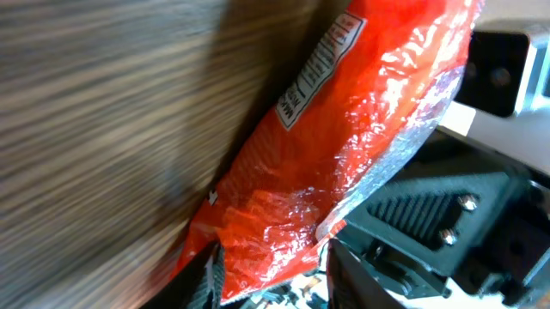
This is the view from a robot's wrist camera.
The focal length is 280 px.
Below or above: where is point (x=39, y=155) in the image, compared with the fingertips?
above
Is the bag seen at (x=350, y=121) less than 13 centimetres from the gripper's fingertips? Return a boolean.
true
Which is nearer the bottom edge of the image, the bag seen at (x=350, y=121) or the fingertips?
the fingertips
